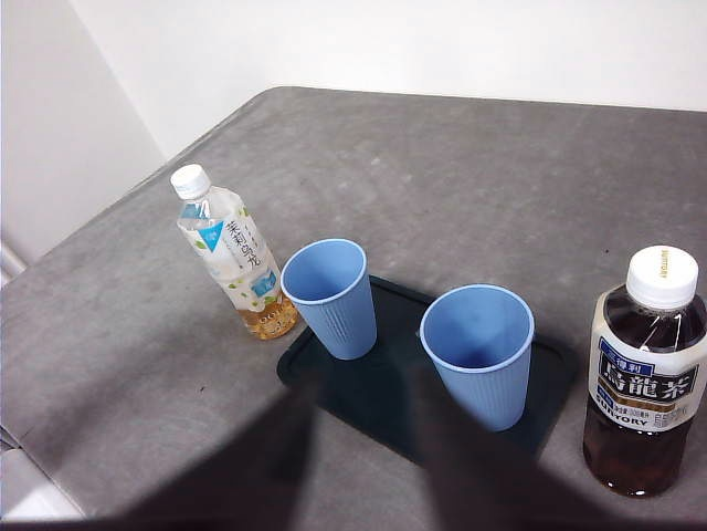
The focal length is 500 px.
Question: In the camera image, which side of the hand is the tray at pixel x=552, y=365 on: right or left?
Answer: Right

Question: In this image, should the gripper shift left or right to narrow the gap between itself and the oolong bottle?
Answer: Right

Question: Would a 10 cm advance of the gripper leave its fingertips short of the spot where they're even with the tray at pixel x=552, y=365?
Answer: Yes

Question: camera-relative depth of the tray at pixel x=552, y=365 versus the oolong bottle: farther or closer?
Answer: Farther

